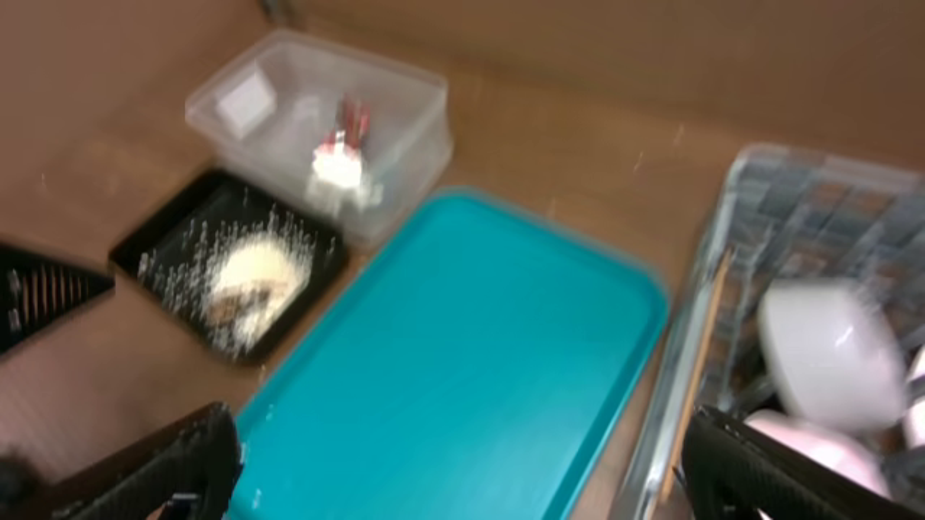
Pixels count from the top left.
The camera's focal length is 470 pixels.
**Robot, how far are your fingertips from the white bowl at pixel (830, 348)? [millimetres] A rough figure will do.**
~328 millimetres.

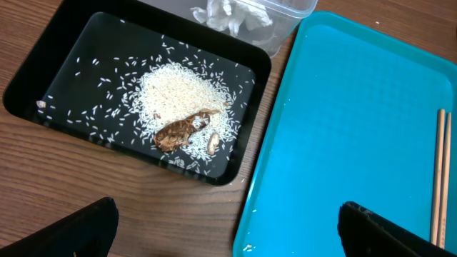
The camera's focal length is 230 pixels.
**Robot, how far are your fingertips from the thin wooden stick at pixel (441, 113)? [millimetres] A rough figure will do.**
~443 millimetres.

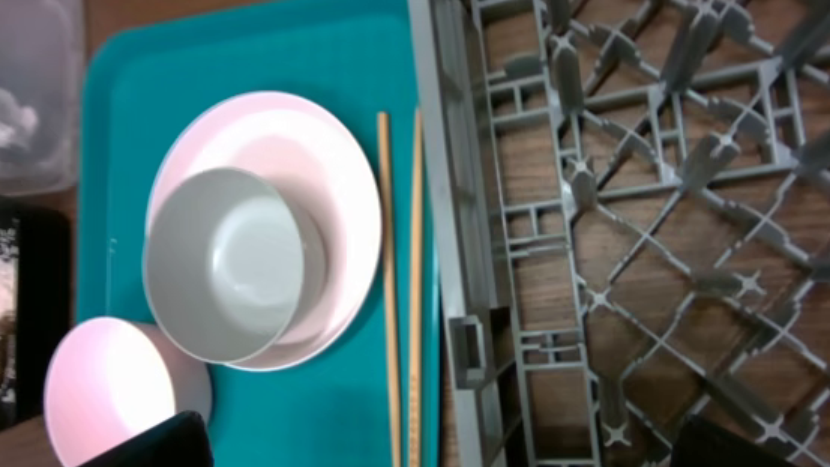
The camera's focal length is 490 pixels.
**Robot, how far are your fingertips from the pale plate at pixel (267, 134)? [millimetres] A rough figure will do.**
~293 millimetres.

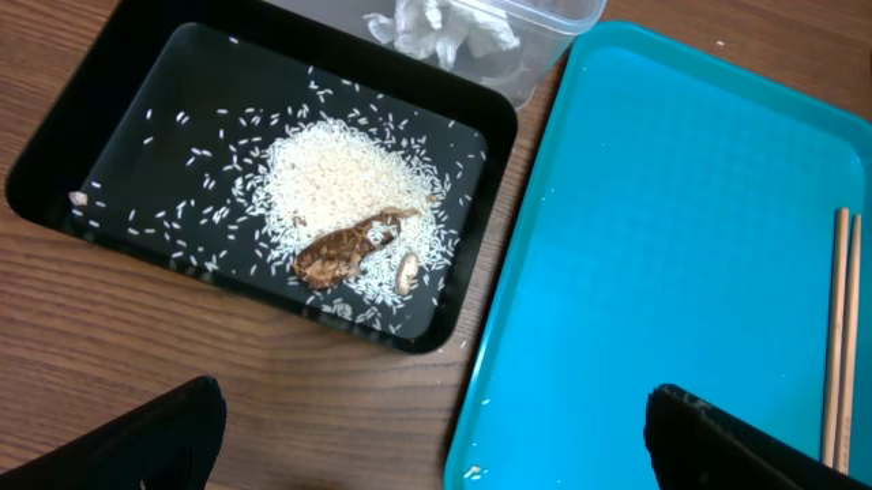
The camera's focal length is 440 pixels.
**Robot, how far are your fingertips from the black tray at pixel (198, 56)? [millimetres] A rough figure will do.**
~327 millimetres.

